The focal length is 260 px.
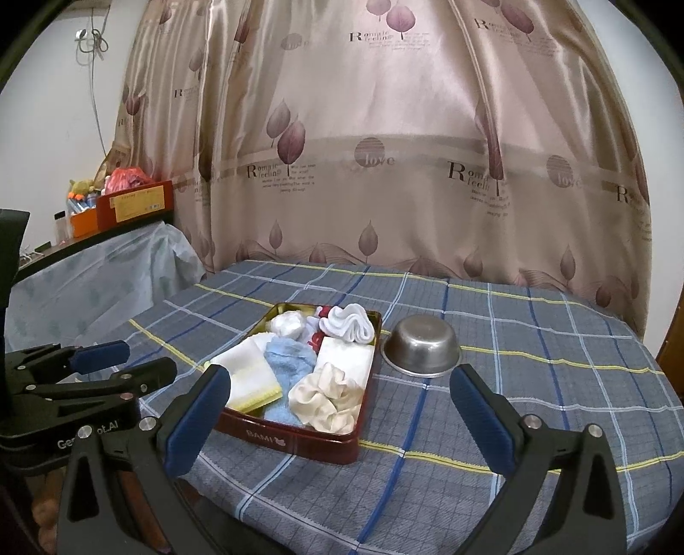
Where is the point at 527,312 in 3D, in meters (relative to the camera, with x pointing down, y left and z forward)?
(0.046, -0.401, 0.459)

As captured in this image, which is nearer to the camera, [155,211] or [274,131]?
[274,131]

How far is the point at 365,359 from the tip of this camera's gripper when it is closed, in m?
0.191

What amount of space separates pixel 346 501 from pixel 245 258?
0.807m

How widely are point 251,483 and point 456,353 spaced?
31.7 cm

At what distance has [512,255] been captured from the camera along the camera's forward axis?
1.722 feet

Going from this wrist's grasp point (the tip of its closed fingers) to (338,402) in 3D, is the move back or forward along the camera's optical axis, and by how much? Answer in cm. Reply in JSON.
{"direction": "forward", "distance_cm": 11.8}

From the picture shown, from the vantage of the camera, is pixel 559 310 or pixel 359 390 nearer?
pixel 359 390

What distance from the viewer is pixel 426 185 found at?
0.557m

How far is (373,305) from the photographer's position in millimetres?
526

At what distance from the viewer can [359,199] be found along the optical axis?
63.7cm

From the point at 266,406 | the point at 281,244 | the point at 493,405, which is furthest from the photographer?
the point at 281,244

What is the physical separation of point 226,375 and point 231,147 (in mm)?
798

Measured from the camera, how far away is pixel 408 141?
530 mm

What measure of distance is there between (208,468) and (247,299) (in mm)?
407

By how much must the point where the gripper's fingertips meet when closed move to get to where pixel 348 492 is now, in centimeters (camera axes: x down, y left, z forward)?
(14.3, -0.6, 5.4)

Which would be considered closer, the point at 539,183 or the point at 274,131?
the point at 539,183

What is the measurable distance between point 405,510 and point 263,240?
0.793 meters

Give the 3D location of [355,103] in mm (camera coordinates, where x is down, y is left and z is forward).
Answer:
(-484, -39, 554)

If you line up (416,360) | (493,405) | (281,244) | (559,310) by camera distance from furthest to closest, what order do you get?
(281,244), (559,310), (416,360), (493,405)

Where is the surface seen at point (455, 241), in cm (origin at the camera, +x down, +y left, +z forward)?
(-11.8, -27.5, 57.9)

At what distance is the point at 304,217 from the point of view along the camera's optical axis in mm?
721

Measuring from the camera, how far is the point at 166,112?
75.7 cm

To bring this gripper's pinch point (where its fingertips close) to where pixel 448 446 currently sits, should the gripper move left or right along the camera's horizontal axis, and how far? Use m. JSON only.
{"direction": "right", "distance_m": 0.111}

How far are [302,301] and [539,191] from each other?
603 millimetres

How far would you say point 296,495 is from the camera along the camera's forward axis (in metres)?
0.180

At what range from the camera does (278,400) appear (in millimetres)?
251
